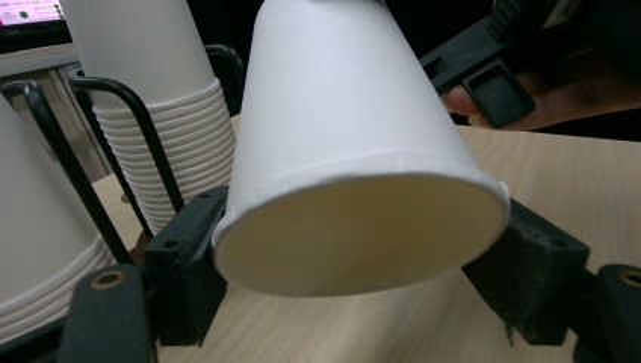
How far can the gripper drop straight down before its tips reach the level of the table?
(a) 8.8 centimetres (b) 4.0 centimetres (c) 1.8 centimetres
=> a
